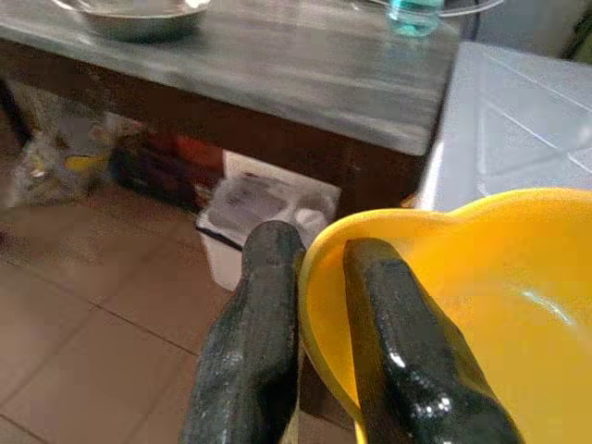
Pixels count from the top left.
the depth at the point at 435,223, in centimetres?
11.5

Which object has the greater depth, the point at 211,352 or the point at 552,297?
point at 552,297

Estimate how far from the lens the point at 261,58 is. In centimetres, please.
37.7

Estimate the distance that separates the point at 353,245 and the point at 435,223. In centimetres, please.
3.7

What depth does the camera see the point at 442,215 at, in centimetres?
11.6

